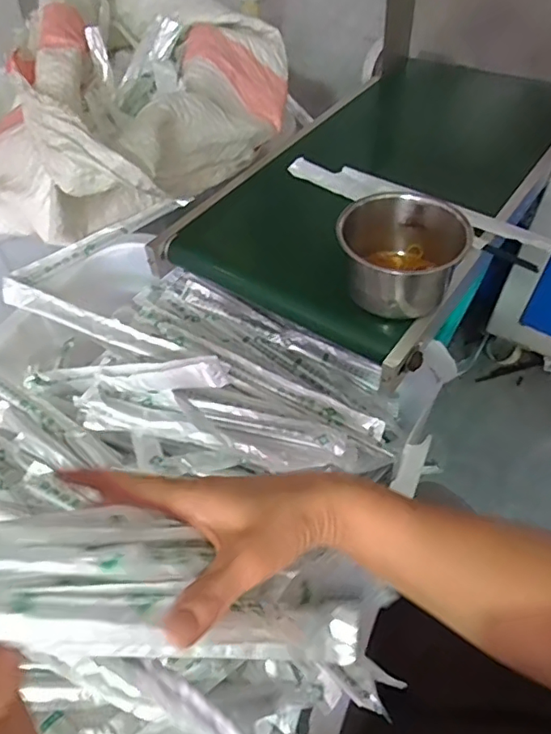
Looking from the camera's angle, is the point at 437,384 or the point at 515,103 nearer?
the point at 437,384

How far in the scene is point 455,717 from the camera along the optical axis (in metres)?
0.430

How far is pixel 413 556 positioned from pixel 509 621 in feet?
0.183

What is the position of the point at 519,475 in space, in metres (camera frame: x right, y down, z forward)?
(0.434, 0.194, 0.978)

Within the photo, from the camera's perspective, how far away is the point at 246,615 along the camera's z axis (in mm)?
275

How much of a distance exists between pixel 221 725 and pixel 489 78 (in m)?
1.004

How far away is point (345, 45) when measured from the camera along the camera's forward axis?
1.366 meters

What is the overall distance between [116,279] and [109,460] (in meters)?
0.287

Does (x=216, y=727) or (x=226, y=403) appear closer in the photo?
(x=216, y=727)

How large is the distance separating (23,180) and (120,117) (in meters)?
0.156

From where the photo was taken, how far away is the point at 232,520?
28.2 cm

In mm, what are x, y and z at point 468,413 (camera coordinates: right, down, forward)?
(372, 89, 1059)

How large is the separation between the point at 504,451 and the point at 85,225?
2.669 ft

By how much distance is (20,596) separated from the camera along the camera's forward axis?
22.8 centimetres

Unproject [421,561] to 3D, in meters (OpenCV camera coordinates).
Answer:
(0.077, 0.103, 0.290)

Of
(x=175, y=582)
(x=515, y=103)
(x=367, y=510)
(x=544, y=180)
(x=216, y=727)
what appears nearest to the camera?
(x=175, y=582)

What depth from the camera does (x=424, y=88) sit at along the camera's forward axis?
3.154 ft

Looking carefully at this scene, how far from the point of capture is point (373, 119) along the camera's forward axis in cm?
98.4

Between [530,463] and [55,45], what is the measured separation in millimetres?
985

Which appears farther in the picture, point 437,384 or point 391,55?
point 391,55

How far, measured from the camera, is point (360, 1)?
1268mm

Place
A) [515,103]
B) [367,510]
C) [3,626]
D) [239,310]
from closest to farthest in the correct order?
1. [3,626]
2. [367,510]
3. [239,310]
4. [515,103]

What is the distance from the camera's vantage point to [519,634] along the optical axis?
281mm
